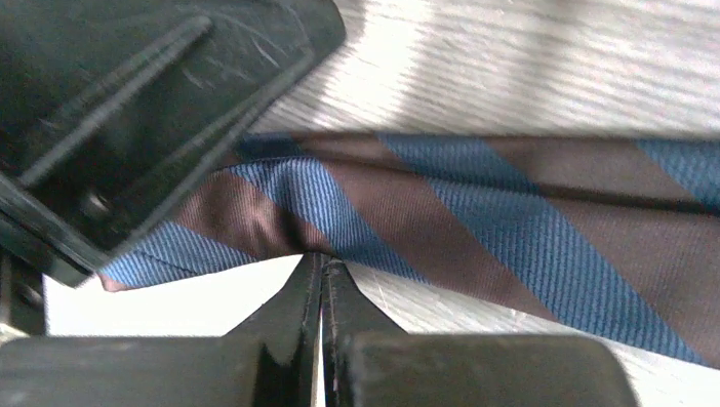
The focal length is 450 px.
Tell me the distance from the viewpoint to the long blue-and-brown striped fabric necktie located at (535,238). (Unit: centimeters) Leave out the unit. 11.4
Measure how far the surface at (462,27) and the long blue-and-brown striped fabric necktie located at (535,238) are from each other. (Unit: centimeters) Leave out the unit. 5.5
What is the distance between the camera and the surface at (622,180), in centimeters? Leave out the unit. 10.5
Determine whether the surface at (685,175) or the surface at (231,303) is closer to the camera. surface at (685,175)
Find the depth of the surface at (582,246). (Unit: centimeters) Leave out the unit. 11.0
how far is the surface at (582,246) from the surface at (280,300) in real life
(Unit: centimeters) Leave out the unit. 7.3
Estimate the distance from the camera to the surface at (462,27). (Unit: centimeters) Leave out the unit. 11.1
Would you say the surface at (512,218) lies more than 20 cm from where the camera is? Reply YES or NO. NO
